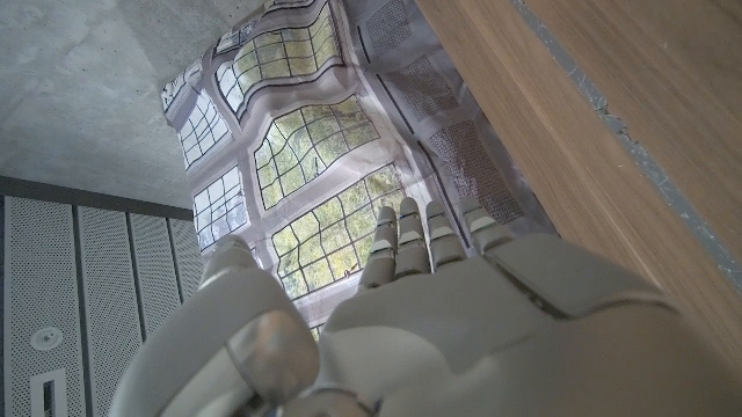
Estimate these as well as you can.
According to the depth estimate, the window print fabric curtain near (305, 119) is 59.2 centimetres from the camera.
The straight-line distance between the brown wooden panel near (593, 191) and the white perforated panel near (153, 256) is 174.7 centimetres.
